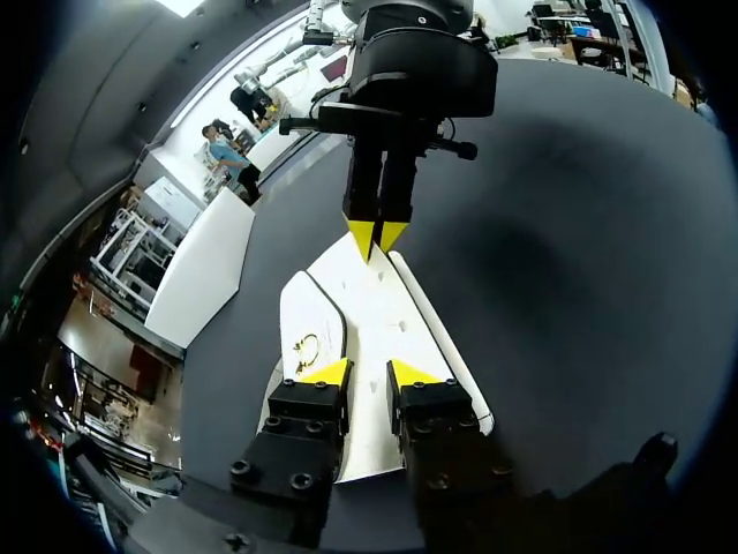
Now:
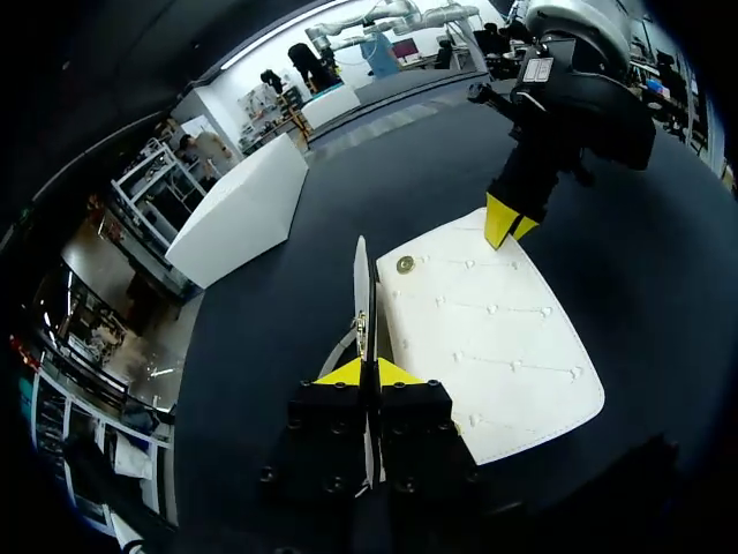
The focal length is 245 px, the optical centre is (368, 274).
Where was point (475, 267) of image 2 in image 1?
[351, 286]
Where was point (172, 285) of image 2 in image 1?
[170, 349]
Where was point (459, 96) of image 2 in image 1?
hidden
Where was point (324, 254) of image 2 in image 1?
[264, 297]
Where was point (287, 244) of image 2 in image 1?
[239, 294]
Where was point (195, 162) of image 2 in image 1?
[166, 224]
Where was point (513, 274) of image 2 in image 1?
[378, 286]
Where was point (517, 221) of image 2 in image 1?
[377, 229]
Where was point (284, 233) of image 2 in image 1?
[234, 285]
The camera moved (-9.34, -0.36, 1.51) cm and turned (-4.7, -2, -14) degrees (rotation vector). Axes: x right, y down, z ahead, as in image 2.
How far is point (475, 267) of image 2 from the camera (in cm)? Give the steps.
In image 1: (351, 286)
Lens distortion: too large to triangulate
Depth by eye ≈ 18.4 cm
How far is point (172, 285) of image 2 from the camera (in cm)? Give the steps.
In image 1: (170, 349)
Lens distortion: too large to triangulate
Depth by eye ≈ 275.4 cm
